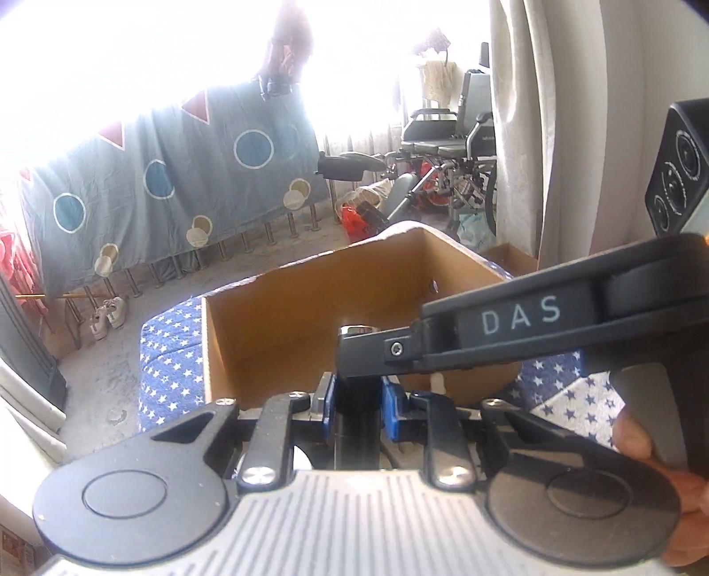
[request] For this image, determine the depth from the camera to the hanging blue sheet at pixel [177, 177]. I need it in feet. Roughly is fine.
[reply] 5 ft
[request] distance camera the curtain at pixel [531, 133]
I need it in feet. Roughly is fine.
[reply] 3 ft
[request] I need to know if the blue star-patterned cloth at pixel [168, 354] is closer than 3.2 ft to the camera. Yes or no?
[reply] yes
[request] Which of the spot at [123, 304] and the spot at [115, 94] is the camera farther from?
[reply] the spot at [123, 304]
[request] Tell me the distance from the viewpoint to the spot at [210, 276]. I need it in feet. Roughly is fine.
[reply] 6 ft
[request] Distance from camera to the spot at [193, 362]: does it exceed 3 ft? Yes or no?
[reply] no
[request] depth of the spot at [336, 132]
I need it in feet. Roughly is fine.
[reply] 6 ft
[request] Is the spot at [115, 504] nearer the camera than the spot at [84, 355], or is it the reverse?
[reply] the spot at [115, 504]
